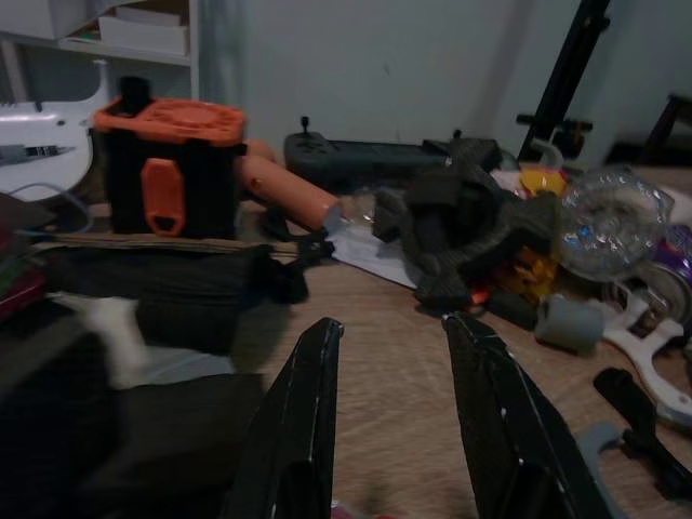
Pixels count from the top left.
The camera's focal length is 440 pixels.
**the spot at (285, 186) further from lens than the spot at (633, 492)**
yes

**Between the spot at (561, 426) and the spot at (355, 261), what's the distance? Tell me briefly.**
Around 24.5cm, point to point.

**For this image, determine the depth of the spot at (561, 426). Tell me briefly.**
Estimated at 7.1cm.

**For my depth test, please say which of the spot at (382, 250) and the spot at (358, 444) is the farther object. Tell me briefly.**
Farther: the spot at (382, 250)

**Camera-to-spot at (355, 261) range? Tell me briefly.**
Maybe 31.3cm.

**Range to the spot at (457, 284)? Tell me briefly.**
Looks like 26.3cm.

